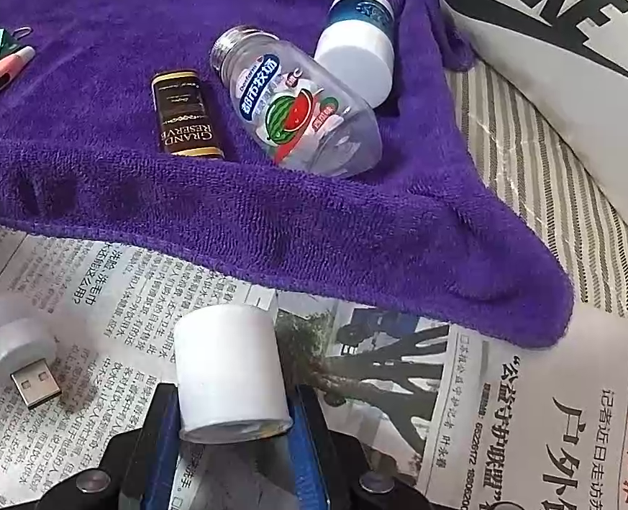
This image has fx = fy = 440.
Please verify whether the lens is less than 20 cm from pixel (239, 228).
yes

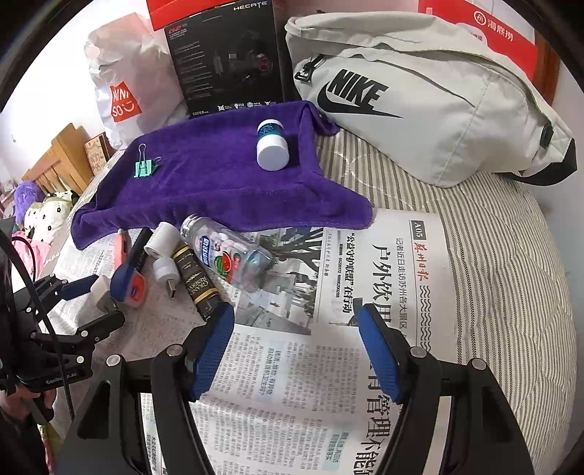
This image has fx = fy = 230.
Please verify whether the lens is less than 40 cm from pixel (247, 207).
yes

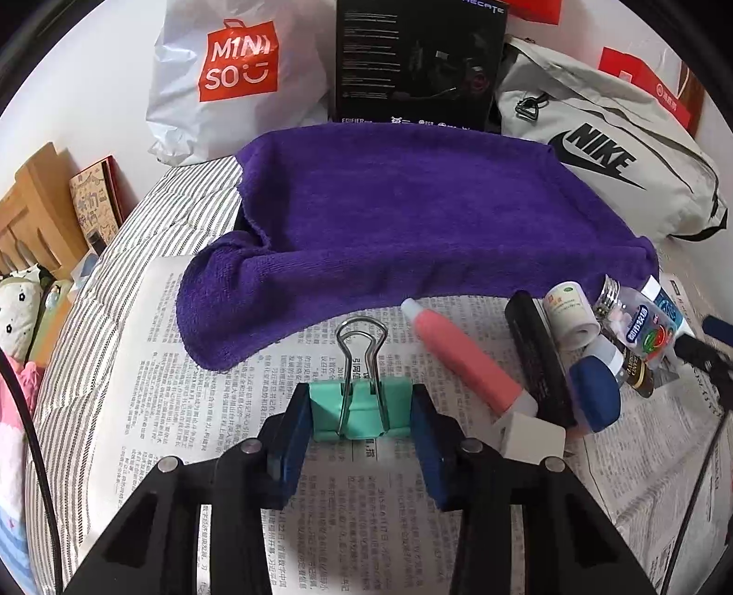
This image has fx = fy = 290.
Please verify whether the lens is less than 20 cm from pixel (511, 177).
no

